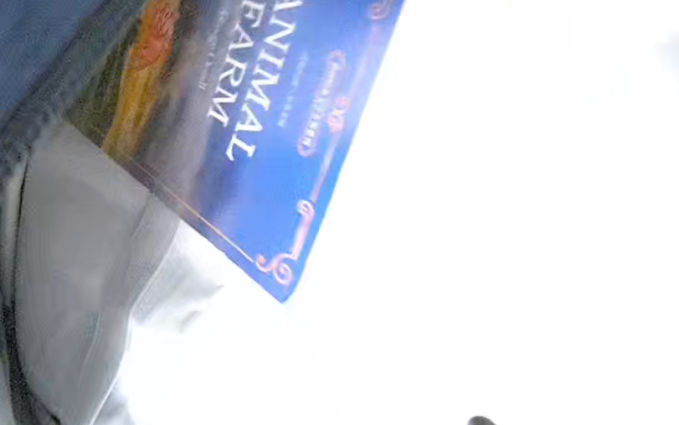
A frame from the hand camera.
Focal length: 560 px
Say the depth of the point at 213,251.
about 22.1 centimeters
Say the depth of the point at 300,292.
about 21.3 centimeters
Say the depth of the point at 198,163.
about 21.6 centimeters
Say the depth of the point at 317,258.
about 20.8 centimeters
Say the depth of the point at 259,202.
about 20.9 centimeters
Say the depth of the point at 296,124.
about 19.8 centimeters
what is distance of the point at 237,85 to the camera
about 20.4 centimeters
